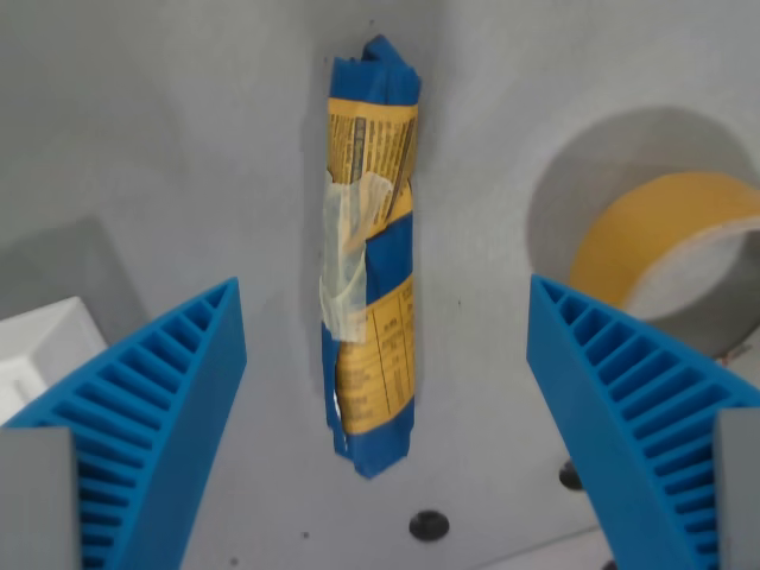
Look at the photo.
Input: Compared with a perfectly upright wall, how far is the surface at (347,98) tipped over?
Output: ~36 degrees
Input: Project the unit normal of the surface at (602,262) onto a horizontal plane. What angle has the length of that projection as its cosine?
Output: ~2 degrees
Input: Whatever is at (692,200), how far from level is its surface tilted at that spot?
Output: ~89 degrees
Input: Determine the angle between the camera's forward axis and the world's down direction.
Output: ~23 degrees
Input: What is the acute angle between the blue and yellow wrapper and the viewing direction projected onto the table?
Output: ~1 degree
